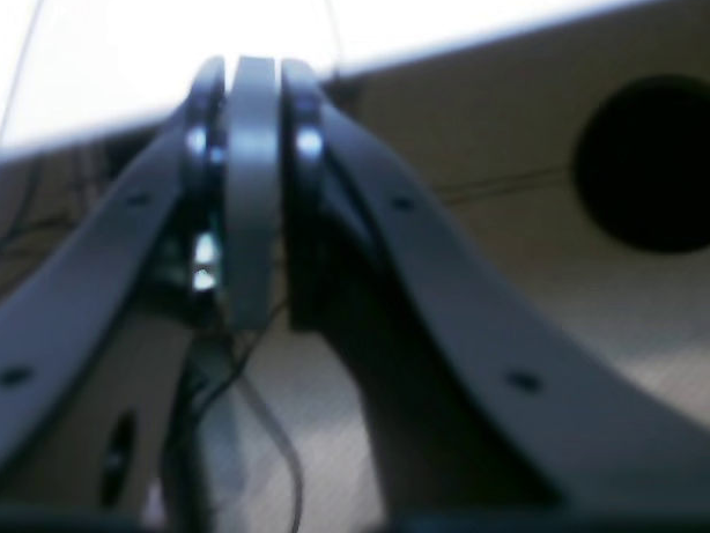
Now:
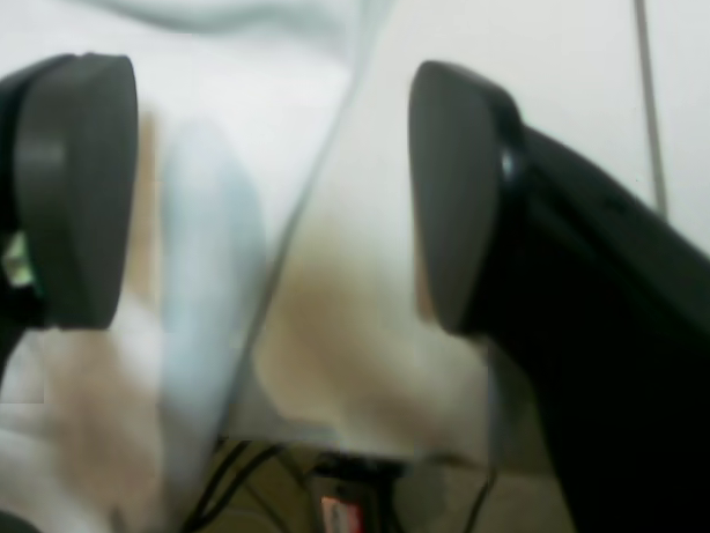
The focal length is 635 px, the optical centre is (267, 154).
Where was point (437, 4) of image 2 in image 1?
out of view
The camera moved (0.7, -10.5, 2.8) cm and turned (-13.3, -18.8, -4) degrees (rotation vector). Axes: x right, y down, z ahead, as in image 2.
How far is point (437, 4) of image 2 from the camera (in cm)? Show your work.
Match in image 1: out of view, so can't triangulate
Depth ≈ 12.1 cm
